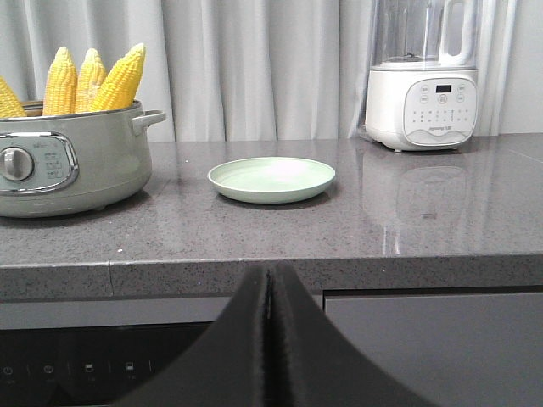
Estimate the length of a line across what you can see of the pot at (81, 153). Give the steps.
True span ≈ 12.3 cm
Endpoints: (81, 114), (83, 210)
Span in the image = √((83 − 81)² + (210 − 114)²) = 96 px
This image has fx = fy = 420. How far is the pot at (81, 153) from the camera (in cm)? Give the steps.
Depth = focal length × true span ÷ span in the image = 420 × 12.3 ÷ 96 = 53.8 cm
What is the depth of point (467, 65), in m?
0.835
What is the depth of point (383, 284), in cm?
45.6
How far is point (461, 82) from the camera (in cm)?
81.3
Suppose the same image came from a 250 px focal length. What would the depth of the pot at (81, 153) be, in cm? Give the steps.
Depth = focal length × true span ÷ span in the image = 250 × 12.3 ÷ 96 = 32.0 cm
